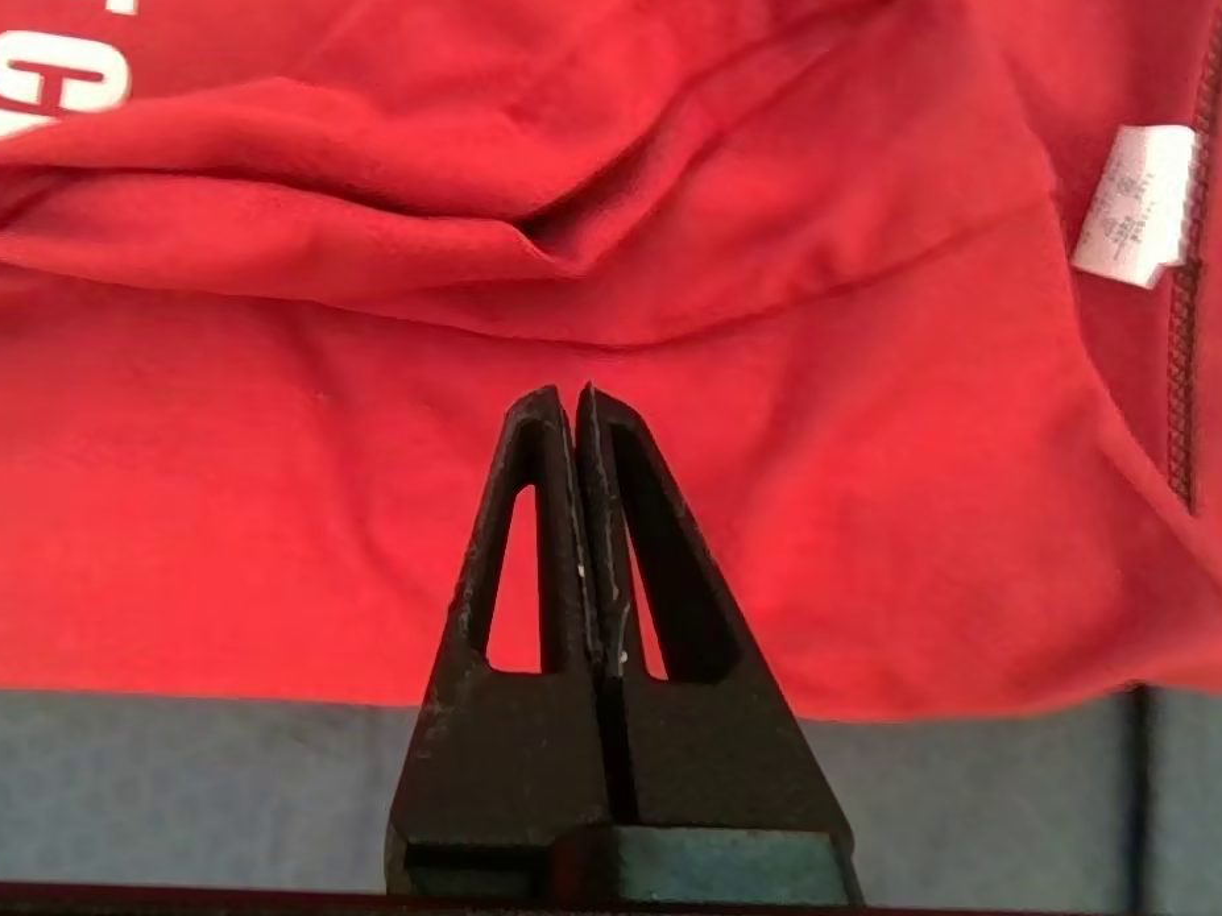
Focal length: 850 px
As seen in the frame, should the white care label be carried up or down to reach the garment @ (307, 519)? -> Down
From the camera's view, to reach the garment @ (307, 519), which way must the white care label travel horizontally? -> Left
